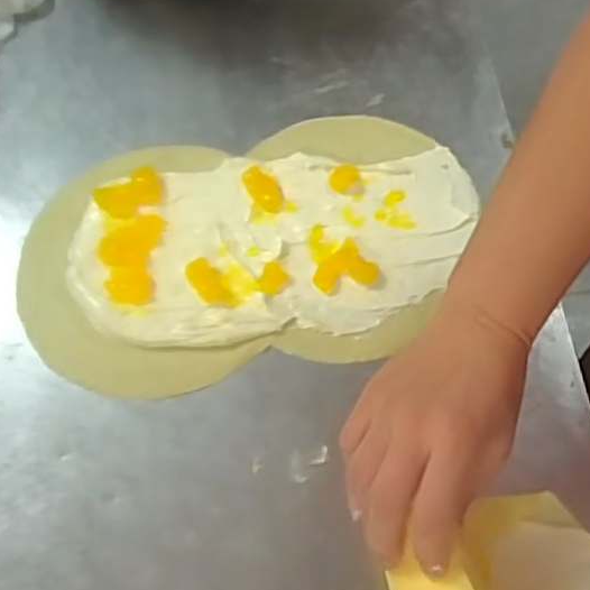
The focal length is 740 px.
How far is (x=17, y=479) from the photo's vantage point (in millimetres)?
429

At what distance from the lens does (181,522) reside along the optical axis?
16.44 inches

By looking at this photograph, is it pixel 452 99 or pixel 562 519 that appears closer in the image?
pixel 562 519

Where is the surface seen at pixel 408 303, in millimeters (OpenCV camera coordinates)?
(72, 5, 467)

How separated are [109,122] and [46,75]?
0.208ft

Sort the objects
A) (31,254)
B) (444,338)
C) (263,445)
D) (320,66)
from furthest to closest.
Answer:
(320,66) > (31,254) > (263,445) > (444,338)

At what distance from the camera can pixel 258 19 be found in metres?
0.565

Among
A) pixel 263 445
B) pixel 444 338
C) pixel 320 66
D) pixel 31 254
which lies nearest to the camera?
pixel 444 338

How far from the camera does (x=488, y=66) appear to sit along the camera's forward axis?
544 millimetres

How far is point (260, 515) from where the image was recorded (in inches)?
16.49

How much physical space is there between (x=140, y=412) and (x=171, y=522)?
6.7 centimetres

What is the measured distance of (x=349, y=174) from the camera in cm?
50.0

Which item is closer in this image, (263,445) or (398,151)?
(263,445)

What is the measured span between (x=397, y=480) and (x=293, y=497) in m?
0.090

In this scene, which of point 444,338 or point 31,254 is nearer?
point 444,338

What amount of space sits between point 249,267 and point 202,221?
0.046m

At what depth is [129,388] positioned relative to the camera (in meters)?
0.447

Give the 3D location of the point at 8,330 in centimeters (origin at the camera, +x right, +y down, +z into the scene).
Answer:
(-18.0, 2.2, 46.5)

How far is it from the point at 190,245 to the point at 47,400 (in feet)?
0.425

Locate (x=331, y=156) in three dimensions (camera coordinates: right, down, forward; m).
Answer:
(0.025, -0.096, 0.511)

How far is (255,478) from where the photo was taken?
16.77 inches

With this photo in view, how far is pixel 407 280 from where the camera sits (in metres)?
0.472

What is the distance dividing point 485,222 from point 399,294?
0.340 feet
